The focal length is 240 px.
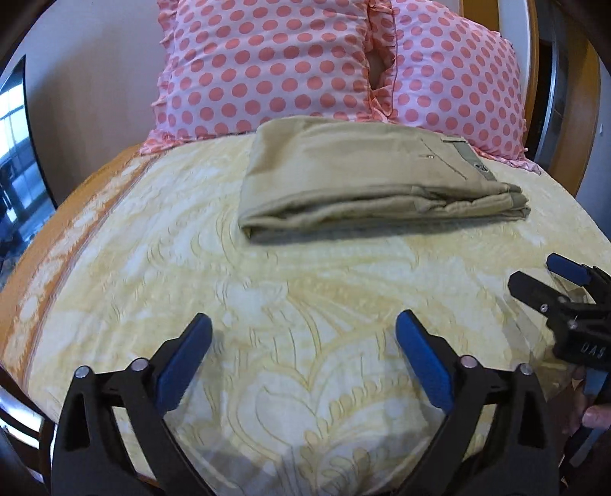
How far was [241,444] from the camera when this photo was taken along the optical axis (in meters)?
0.075

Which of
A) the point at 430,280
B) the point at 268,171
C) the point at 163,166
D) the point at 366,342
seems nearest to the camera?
the point at 366,342

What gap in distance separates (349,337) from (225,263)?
94 mm

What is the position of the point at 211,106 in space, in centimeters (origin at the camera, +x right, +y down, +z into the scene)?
(-17.0, -25.6, 34.5)

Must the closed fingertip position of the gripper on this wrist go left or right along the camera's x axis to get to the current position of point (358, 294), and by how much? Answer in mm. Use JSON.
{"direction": "right", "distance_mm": 32}

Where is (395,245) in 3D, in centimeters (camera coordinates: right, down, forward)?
(6.7, -0.2, 16.8)

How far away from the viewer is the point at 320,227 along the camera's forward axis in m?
0.170

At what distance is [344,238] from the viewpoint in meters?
0.174

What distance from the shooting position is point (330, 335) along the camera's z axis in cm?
11.8

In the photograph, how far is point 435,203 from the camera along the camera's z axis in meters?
0.167

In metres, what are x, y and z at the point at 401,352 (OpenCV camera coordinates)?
(0.050, 0.055, 0.108)

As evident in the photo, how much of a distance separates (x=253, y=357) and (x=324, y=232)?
0.105 m

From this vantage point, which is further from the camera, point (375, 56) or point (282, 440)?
point (375, 56)

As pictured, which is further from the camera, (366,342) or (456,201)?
(456,201)

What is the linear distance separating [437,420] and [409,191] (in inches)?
6.07

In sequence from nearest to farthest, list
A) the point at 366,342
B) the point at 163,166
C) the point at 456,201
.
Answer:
the point at 366,342 < the point at 456,201 < the point at 163,166

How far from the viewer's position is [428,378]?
73 mm

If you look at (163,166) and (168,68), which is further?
(168,68)

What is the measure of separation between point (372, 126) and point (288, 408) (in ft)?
1.154

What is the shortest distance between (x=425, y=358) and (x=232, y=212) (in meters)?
0.180

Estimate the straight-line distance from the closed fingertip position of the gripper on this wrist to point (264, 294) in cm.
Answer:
2.6

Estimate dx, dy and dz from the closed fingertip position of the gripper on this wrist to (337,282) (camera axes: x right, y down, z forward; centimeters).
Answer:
(2.0, -1.4, 1.3)

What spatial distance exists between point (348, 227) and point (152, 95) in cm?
60.3

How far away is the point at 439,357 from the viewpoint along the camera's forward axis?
0.236 feet

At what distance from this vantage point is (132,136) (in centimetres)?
46.3

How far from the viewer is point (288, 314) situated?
12.8cm

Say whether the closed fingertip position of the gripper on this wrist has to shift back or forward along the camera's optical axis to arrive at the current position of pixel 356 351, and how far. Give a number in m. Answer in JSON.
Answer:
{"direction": "back", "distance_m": 0.020}
